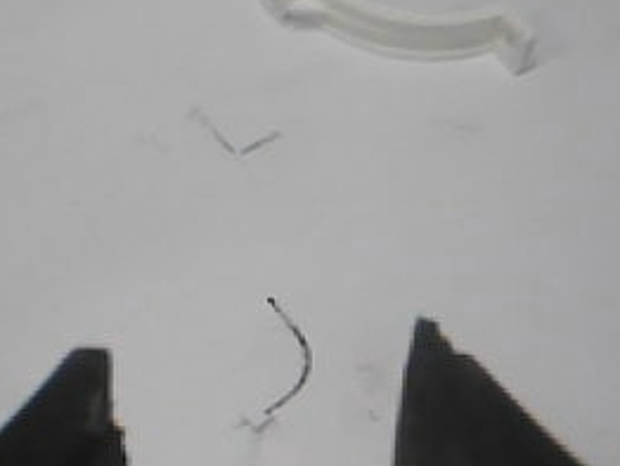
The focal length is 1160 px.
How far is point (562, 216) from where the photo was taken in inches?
15.90

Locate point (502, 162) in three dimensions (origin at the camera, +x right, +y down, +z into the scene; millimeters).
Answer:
(69, -26, 417)

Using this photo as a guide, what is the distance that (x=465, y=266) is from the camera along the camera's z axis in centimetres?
39.2

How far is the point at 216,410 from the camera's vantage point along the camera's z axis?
36.0 centimetres

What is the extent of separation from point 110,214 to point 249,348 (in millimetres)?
71

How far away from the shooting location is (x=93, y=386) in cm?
11.0

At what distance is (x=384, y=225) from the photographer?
1.312 ft

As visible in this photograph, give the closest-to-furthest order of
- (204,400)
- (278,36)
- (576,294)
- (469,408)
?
(469,408) < (204,400) < (576,294) < (278,36)

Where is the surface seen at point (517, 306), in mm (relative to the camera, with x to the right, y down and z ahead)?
(68, 24, 384)

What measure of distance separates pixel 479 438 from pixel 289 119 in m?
0.330

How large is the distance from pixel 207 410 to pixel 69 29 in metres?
0.170

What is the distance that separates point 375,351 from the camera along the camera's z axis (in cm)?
37.3

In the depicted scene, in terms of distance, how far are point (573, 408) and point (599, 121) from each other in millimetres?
117

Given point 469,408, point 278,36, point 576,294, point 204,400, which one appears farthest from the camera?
point 278,36

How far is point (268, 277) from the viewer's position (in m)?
0.387

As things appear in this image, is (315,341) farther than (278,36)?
No

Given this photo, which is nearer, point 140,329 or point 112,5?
point 140,329

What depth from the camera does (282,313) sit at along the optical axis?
0.380 metres

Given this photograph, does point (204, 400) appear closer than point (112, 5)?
Yes

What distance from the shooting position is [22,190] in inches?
15.87

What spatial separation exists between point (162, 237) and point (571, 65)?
0.560 feet

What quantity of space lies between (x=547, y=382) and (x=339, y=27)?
161mm

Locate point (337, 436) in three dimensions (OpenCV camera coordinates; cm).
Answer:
(0.8, 6.2, 35.7)
